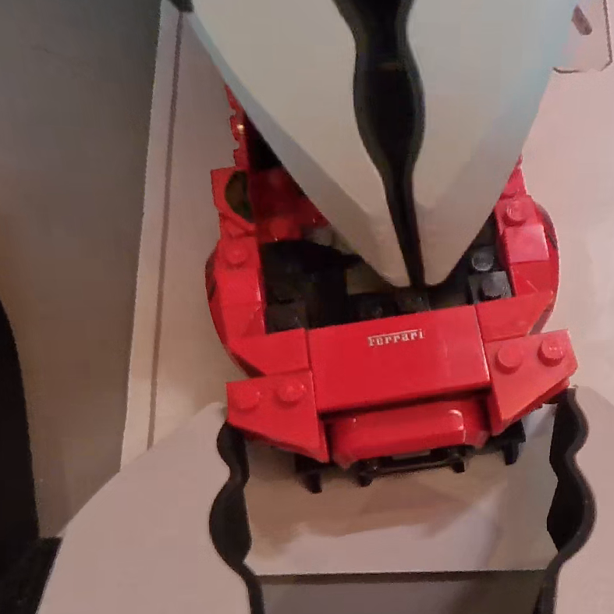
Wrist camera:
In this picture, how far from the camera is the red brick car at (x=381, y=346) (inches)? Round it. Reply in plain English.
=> Relative to the camera, the red brick car at (x=381, y=346) sits at a depth of 5 inches.
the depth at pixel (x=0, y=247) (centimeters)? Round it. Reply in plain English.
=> Pixel (x=0, y=247) sits 18 centimeters from the camera.
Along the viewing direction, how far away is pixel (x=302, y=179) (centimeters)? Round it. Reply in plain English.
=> Seen from the camera, pixel (x=302, y=179) lies at a depth of 12 centimeters.
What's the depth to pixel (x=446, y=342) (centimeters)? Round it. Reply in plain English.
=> The camera sees pixel (x=446, y=342) at a depth of 12 centimeters.
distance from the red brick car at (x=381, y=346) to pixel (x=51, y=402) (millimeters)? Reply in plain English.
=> Straight-line distance, the red brick car at (x=381, y=346) to pixel (x=51, y=402): 88 millimeters.
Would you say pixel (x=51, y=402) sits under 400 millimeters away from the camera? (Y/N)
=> Y
